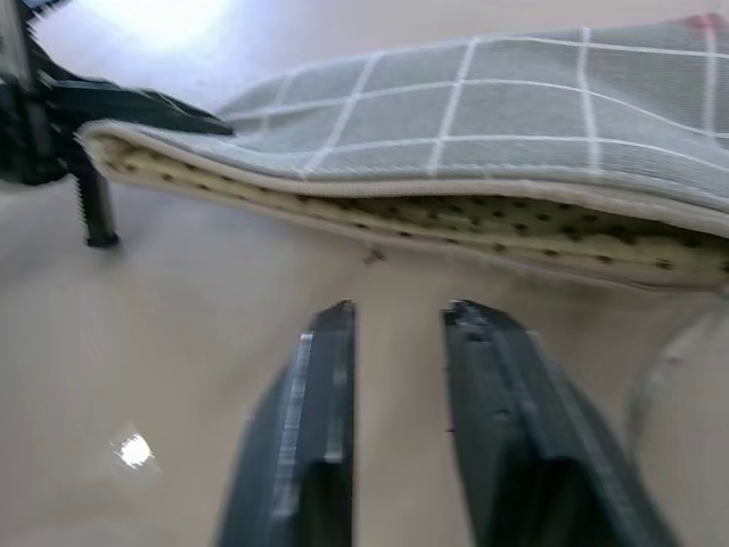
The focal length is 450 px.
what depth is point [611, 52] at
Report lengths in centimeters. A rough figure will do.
15 cm
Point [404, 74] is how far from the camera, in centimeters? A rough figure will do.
16 cm
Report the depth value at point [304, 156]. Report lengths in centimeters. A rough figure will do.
15 cm
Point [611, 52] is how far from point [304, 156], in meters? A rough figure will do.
0.11 m
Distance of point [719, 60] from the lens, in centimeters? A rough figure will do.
14 cm
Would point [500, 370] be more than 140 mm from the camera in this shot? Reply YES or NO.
NO
